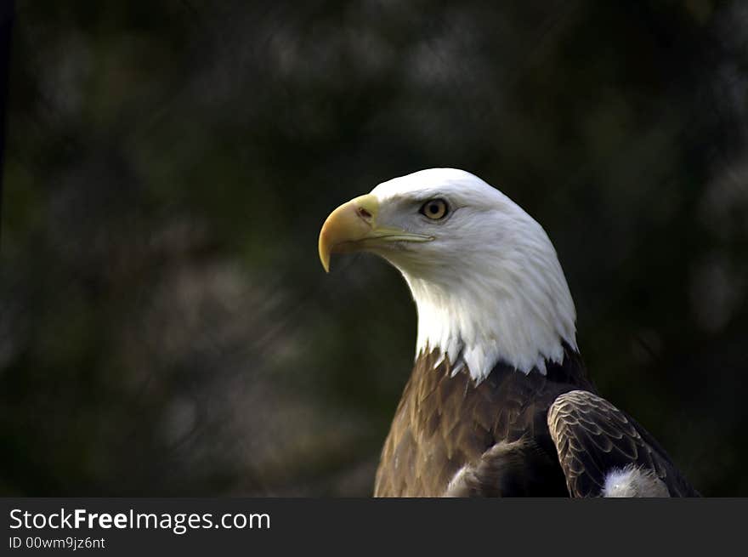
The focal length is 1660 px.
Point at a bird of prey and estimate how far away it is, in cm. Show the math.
Position in the image: (492, 355)
Edges: (393, 181), (574, 495)
Size in the image = √((574 − 393)² + (495 − 181)²) = 362 px
True size ≈ 24.0 cm
Distance from the camera = focal length × true size ÷ size in the image = 1660 × 24.0 ÷ 362 = 110.1 cm
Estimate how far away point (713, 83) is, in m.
1.435
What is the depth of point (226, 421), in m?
1.447
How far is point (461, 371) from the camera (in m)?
1.105
